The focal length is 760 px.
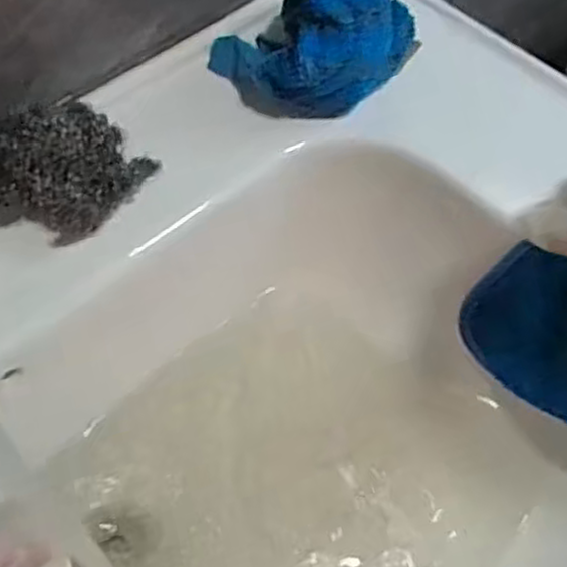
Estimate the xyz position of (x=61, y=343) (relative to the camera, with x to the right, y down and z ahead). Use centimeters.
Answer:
(-13.9, 3.7, 48.3)

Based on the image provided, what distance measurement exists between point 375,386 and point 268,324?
8.4cm

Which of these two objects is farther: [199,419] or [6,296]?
[199,419]

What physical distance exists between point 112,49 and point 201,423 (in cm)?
25.3

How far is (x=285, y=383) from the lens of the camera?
0.528 m

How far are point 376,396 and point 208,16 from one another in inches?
11.40

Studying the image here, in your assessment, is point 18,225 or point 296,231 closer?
point 18,225

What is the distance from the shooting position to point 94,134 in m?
0.442

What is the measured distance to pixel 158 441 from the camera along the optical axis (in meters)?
0.505

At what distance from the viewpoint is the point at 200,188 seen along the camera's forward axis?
0.514 m

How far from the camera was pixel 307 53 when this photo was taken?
45.2 cm

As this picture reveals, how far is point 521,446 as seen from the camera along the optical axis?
18.85 inches

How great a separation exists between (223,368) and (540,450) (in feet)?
0.688

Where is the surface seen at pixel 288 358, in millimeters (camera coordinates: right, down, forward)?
(4, 51, 531)

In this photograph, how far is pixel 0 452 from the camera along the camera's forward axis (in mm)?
453

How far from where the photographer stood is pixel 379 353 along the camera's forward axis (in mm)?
523

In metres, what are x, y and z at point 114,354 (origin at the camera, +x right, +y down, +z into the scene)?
(-0.110, 0.046, 0.501)

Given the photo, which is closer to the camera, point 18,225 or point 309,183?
point 18,225

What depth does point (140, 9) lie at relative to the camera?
47.8cm

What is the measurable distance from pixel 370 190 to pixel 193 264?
0.131 meters

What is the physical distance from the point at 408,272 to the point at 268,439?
0.146m
